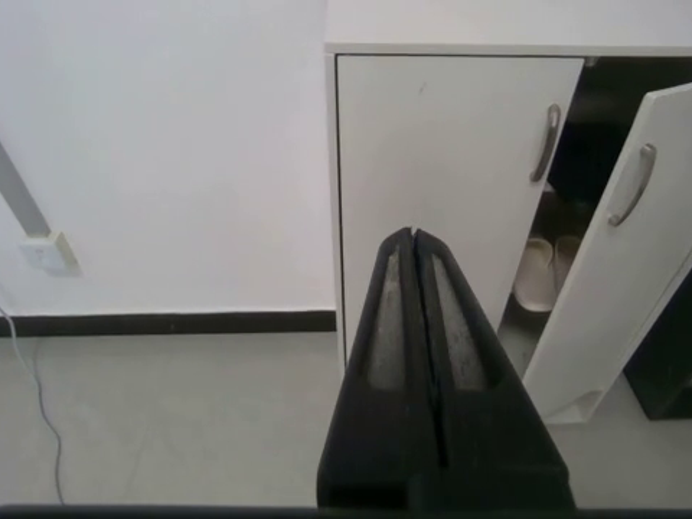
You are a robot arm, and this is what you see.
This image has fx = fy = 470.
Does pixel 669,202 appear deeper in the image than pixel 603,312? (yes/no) no
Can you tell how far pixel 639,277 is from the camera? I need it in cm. 69.9 cm
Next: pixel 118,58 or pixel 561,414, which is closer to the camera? pixel 118,58
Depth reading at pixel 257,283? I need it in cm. 119.5 cm
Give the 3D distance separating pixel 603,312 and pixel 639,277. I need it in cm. 7.6 cm
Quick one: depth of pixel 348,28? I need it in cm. 50.4 cm
